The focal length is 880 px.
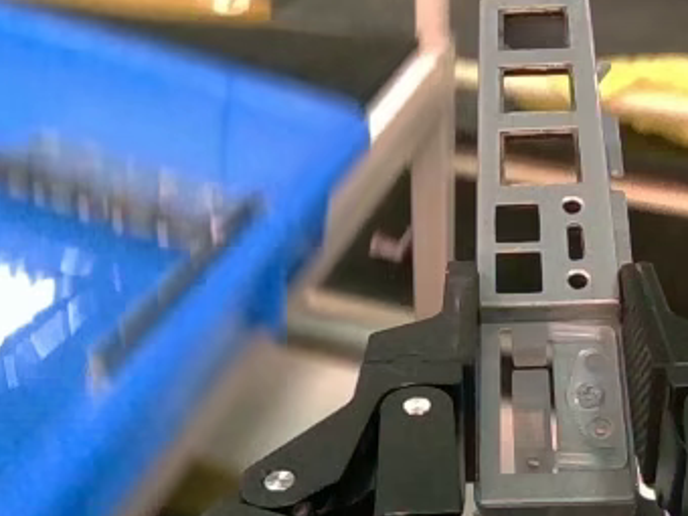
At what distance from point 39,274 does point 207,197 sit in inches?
3.14

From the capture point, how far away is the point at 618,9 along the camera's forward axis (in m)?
1.35

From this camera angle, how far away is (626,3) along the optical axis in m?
1.38

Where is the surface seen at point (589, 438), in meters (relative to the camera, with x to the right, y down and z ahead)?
(0.043, 0.031, 0.147)

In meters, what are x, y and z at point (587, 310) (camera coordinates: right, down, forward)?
(0.046, 0.010, 0.161)

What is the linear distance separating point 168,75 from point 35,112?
0.262 ft

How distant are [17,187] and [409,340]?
340 millimetres

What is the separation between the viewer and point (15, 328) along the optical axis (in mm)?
368

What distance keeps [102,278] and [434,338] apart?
278 millimetres

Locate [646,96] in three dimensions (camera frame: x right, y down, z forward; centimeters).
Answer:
(33.1, -17.8, 93.0)

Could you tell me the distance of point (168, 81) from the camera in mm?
411

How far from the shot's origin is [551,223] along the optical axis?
0.575 ft

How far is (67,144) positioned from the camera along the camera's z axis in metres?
0.45

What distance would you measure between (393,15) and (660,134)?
1.792 feet

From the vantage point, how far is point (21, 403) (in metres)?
0.34

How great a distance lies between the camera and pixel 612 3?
1.38 m

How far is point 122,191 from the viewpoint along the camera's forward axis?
1.414ft
